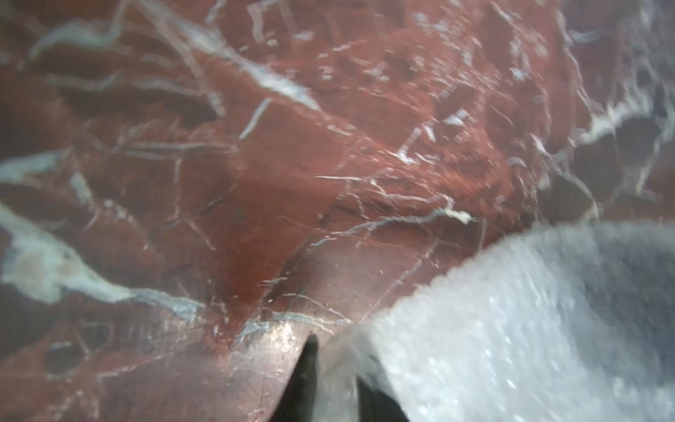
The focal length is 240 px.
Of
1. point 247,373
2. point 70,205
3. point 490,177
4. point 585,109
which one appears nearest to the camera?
point 70,205

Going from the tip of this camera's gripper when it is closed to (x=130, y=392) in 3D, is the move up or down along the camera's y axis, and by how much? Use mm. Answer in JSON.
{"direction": "down", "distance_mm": 22}

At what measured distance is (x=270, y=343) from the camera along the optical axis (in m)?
0.118

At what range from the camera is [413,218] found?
14.0cm

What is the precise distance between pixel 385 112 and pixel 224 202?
0.305 feet

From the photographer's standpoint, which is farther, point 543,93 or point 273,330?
point 543,93

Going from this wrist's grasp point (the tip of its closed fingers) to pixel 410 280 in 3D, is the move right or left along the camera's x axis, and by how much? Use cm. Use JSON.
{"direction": "right", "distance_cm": 4.5}

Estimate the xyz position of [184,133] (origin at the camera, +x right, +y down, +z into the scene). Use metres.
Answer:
(-0.063, -0.030, 0.099)

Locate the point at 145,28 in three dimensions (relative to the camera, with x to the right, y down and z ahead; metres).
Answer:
(-0.074, -0.066, 0.091)

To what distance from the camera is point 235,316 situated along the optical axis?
0.111 meters

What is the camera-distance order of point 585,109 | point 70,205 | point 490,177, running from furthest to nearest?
1. point 585,109
2. point 490,177
3. point 70,205

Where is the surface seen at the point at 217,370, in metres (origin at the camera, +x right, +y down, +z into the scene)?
(-0.055, 0.070, 0.110)

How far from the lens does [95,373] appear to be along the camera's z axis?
95mm

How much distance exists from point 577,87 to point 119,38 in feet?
0.928

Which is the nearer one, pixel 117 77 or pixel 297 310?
pixel 117 77

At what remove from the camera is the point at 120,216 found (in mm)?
94

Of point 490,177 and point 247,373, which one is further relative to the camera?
point 490,177

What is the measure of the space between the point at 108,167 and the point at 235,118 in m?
0.051

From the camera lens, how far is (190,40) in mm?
97

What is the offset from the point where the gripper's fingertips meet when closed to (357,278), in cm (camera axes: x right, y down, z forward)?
(1.2, -1.5, 3.6)

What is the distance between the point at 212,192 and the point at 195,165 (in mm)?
12

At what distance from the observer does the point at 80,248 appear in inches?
3.56

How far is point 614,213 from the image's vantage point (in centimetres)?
21.2

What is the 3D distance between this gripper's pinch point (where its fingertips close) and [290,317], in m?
0.034

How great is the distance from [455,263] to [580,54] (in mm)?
180

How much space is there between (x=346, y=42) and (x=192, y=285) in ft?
0.427

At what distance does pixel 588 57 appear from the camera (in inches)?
7.15
